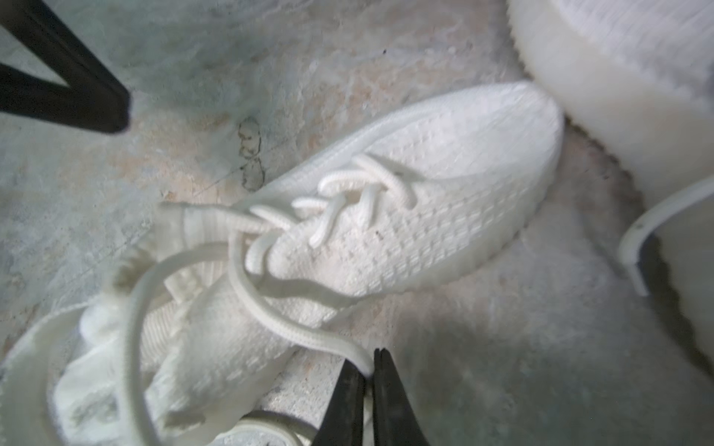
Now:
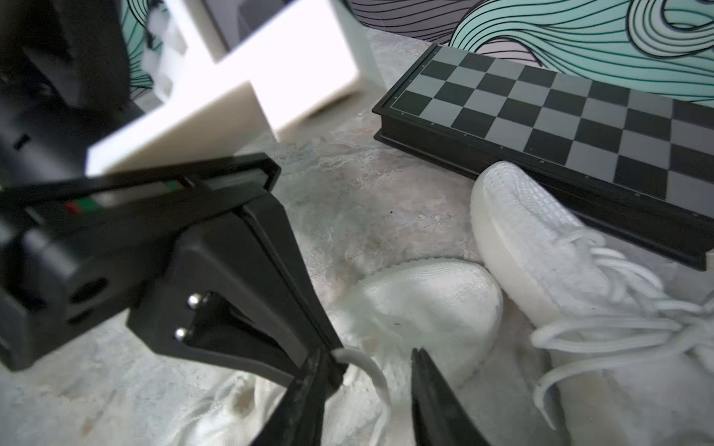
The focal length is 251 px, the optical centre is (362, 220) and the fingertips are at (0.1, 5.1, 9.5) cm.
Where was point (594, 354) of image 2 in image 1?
out of view
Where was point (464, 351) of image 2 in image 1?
[504, 200]
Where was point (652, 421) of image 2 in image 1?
out of view
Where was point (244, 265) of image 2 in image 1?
out of view
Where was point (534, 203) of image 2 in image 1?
out of view
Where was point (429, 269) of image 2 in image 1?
[446, 99]
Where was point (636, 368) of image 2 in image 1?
out of view
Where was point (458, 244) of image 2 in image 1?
[485, 80]
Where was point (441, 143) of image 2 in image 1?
out of view
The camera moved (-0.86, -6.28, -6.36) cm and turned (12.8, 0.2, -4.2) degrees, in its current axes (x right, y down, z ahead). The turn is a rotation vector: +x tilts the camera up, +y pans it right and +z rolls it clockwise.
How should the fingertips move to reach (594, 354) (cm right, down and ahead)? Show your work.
In image 1: out of view, so can't triangulate
Estimated depth ≈ 12.7 cm
Right of the camera ≈ 11.7 cm
Down from the camera ≈ 6.4 cm
Offset = (right, down, depth) - fingertips = (11.7, 6.4, 12.7) - (0.1, 5.1, 9.5) = (11.6, 1.3, 3.2) cm
Would closing now pinch that exact spot? no
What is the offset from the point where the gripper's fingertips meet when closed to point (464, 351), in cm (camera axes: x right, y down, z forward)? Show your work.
In image 1: (504, 200)
Lens distortion: small, but non-square pixels can throw off triangulation
Estimated depth ≈ 16.9 cm
Right of the camera ≈ 6.8 cm
Down from the camera ≈ 8.3 cm
Offset = (right, down, depth) - fingertips = (6.8, 8.3, 16.9) - (0.1, 5.1, 9.5) = (6.7, 3.2, 7.4) cm
Would closing now pinch that exact spot? no
